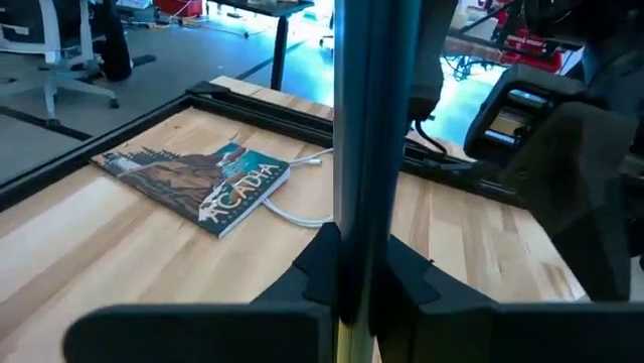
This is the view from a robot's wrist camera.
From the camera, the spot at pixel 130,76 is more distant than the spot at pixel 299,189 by 219.9 centimeters.
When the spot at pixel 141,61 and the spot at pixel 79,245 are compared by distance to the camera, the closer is the spot at pixel 79,245.
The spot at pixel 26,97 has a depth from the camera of 213.9 centimeters.
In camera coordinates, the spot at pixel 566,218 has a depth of 14.5 centimeters.
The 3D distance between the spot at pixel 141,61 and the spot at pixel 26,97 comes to 103.7 centimeters.
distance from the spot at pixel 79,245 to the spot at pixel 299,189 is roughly 25.5 centimeters
